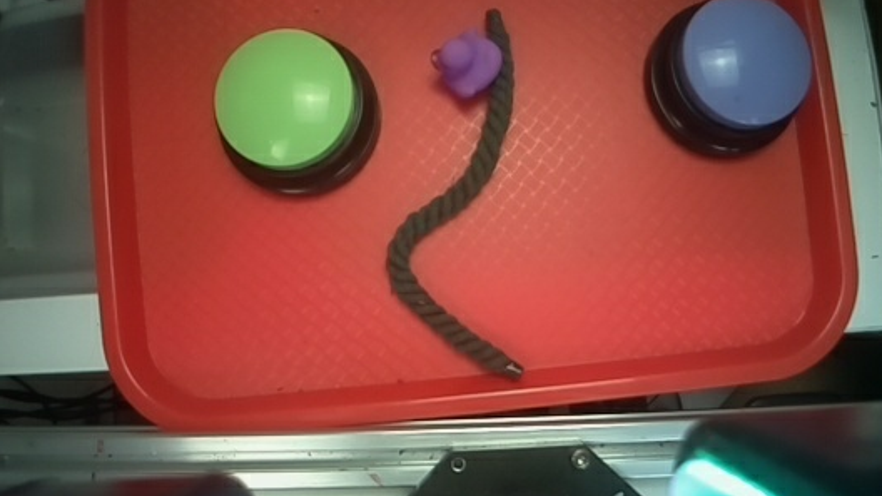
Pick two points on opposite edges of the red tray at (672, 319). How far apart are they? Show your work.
Real size ≈ 41.1 cm
Edge pixels: (93, 173), (838, 132)
Size in pixels = sqrt((838 - 93)^2 + (173 - 132)^2) = 746 px
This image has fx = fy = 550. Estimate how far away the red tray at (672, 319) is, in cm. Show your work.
Distance from the camera = focal length * real size / size in pixels = 550 * 41.1 / 746 = 30.3 cm
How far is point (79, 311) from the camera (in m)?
0.296
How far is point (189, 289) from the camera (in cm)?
29.6
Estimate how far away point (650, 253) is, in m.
0.304
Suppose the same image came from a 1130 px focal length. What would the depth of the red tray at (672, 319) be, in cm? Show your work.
Distance from the camera = focal length * real size / size in pixels = 1130 * 41.1 / 746 = 62.3 cm
